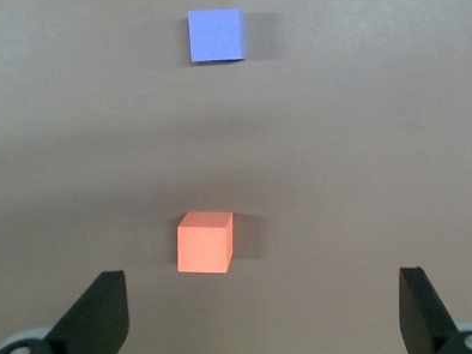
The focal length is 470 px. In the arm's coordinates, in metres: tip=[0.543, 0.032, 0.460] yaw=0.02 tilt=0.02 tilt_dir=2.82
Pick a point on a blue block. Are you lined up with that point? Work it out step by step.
Blue block: at (215, 28)
Going straight down, the gripper lands at: (290, 116)
Error right in the picture ≈ -0.086 m
Error up in the picture ≈ 0.113 m
Picture right, in the arm's axes = (cos(yaw), sin(yaw)) = (cos(0.02), sin(0.02)) = (1.000, 0.020)
Picture up, in the arm's axes = (-sin(yaw), cos(yaw)) = (-0.020, 1.000)
Move = error right · picture right + error up · picture up = -0.086 · (1.000, 0.020) + 0.113 · (-0.020, 1.000) = (-0.088, 0.111) m
Goal = tip + move = (0.543, 0.032) + (-0.088, 0.111) = (0.455, 0.143) m
Distance to move = √((-0.088)² + 0.111²) = 0.142 m
Lined up (within 0.02 m)? 0.142 ≥ 0.02, so no
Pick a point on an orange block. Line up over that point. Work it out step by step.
Orange block: at (204, 233)
Going straight down, the gripper lands at: (290, 116)
Error right in the picture ≈ -0.108 m
Error up in the picture ≈ -0.138 m
Picture right, in the arm's axes = (cos(yaw), sin(yaw)) = (cos(0.02), sin(0.02)) = (1.000, 0.020)
Picture up, in the arm's axes = (-sin(yaw), cos(yaw)) = (-0.020, 1.000)
Move = error right · picture right + error up · picture up = -0.108 · (1.000, 0.020) + (-0.138) · (-0.020, 1.000) = (-0.105, -0.140) m
Goal = tip + move = (0.543, 0.032) + (-0.105, -0.140) = (0.438, -0.108) m
Distance to move = √((-0.105)² + (-0.140)²) = 0.175 m
Lined up before moving (within 0.02 m)? 0.175 ≥ 0.02, so no
